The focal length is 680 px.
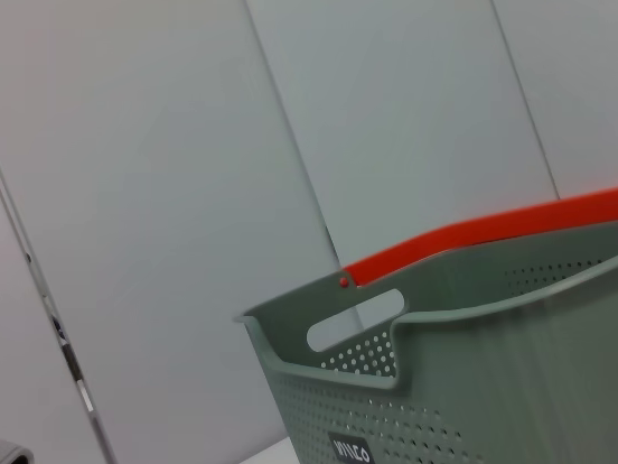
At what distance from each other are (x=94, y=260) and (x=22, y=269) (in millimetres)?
77

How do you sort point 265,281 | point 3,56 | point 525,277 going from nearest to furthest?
point 525,277, point 3,56, point 265,281

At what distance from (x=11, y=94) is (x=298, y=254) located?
0.396 m

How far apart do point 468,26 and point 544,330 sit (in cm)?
39.9

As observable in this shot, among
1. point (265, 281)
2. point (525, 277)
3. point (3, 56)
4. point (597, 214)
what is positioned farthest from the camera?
point (265, 281)

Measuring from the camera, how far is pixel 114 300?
81.3cm

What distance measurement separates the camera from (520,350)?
0.296m

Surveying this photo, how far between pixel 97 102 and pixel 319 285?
38.3 cm

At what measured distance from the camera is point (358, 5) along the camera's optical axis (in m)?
0.734

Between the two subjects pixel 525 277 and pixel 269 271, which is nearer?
pixel 525 277

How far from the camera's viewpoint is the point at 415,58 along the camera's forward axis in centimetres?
68.6

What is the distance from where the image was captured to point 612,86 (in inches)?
20.12

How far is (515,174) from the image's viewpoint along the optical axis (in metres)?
0.620

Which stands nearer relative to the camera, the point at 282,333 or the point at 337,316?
the point at 282,333

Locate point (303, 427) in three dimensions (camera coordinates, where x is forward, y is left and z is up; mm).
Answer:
(517, 4, -148)

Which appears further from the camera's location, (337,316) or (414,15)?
(337,316)

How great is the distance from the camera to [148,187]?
0.840 m

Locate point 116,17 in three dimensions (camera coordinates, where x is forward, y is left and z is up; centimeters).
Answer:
(84.1, 23.5, 26.3)

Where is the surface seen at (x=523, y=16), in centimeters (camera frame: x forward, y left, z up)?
(56.5, -17.8, 17.9)

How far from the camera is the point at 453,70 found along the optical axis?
2.122ft

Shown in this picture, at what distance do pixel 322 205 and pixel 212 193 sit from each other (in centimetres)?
15.1

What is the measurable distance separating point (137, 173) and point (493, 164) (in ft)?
1.417

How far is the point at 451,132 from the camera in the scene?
2.211 ft
